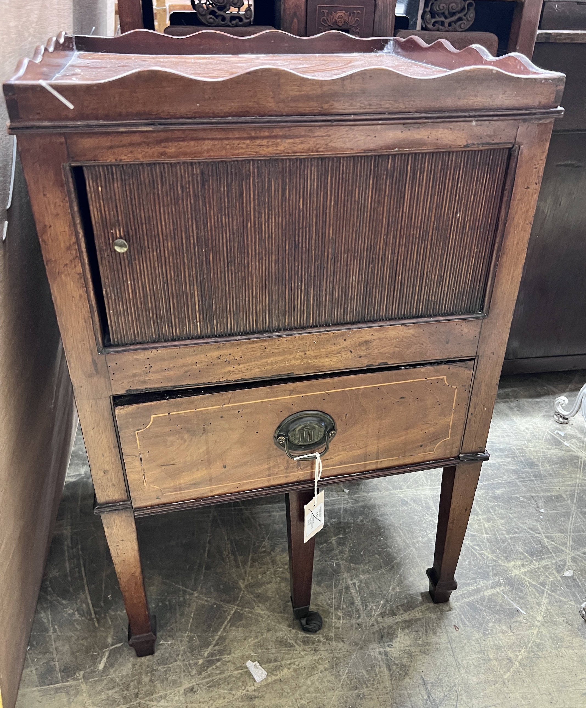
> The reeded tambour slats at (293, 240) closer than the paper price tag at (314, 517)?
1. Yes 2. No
1
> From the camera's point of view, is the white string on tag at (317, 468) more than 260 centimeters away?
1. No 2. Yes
1
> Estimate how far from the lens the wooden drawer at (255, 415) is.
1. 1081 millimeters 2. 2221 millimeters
1
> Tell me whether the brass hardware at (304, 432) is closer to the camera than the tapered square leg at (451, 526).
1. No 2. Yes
2
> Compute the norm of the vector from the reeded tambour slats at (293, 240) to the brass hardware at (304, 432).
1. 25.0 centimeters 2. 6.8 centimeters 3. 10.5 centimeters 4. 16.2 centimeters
1
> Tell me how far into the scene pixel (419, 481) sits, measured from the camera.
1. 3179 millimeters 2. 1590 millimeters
2
